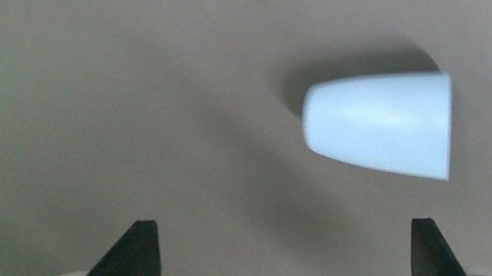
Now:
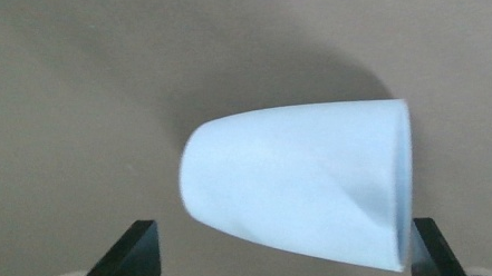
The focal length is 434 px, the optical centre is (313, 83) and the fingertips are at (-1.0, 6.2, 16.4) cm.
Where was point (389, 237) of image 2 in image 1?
[444, 162]
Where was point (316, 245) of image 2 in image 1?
[398, 167]
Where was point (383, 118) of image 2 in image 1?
[437, 86]
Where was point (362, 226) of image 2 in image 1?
[430, 156]
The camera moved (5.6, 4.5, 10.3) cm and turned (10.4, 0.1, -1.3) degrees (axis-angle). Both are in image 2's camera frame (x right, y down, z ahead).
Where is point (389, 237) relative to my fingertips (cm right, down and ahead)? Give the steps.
Same point in image 1: (444, 162)
Lens distortion: small
Corrected for the turn = (444, 162) rotated by (-10.4, -0.1, 1.3) degrees = (447, 250)
Parallax in x = 447 − 389 = 58 px
Pixels from centre = 447 − 313 = 134 px
Depth = (focal length × move right − pixels from centre × move ahead) ÷ parallax = (434 × 5.6 − 134 × 10.3) ÷ 58 = (2430.4 − 1380.2) ÷ 58 = 1050.2 ÷ 58 = 18.1 cm
Right of the camera = (x − centre x) × depth ÷ focal length = (389 − 313) × 18.1 ÷ 434 = 3.2 cm
Down from the camera = (y − centre y) × depth ÷ focal length = (237 − 83) × 18.1 ÷ 434 = 6.4 cm
From the fingertips = (right, down, depth) − fingertips = (3.2, 6.4, 18.1) − (-1.0, 6.2, 16.4) = (4.2, 0.2, 1.7) cm
Between the fingers? no
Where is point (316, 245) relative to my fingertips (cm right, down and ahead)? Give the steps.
Same point in image 1: (398, 167)
Lens distortion: small
Corrected for the turn = (398, 167) rotated by (-10.4, -0.1, 1.3) degrees = (399, 255)
Parallax in x = 399 − 316 = 83 px
Pixels from centre = 399 − 313 = 86 px
Depth = (focal length × move right − pixels from centre × move ahead) ÷ parallax = (434 × 5.6 − 86 × 10.3) ÷ 83 = (2430.4 − 885.8) ÷ 83 = 1544.6 ÷ 83 = 18.6 cm
Right of the camera = (x − centre x) × depth ÷ focal length = (316 − 313) × 18.6 ÷ 434 = 0.1 cm
Down from the camera = (y − centre y) × depth ÷ focal length = (245 − 83) × 18.6 ÷ 434 = 6.9 cm
From the fingertips = (right, down, depth) − fingertips = (0.1, 6.9, 18.6) − (-1.0, 6.2, 16.4) = (1.1, 0.7, 2.2) cm
Between the fingers? no
